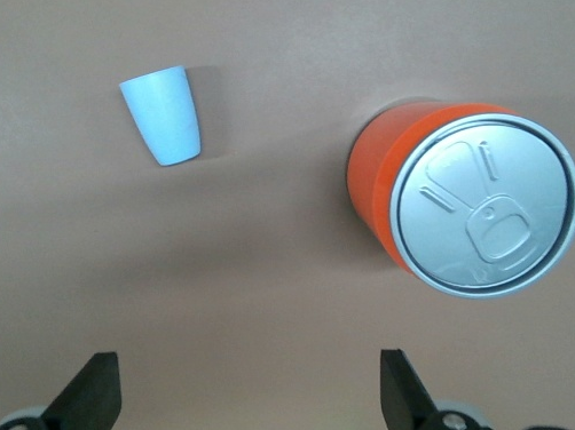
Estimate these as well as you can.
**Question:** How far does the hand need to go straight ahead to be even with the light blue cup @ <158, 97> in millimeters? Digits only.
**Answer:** 356

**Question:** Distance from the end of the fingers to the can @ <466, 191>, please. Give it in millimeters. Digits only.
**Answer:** 281

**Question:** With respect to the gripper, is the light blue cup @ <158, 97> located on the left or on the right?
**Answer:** left

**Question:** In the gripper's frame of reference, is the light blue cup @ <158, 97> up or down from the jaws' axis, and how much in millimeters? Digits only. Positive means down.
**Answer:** -131

